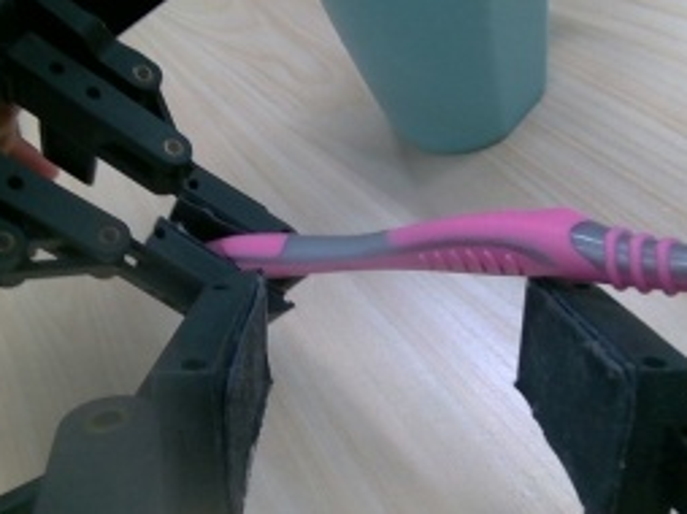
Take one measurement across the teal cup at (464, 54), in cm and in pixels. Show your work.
Physical size ≈ 7.9 cm
Endpoints: (350, 54), (547, 54)
Size in the image = 547 - 350 = 197 px
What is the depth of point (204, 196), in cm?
15.6
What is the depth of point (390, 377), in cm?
21.0
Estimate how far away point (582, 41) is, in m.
0.263
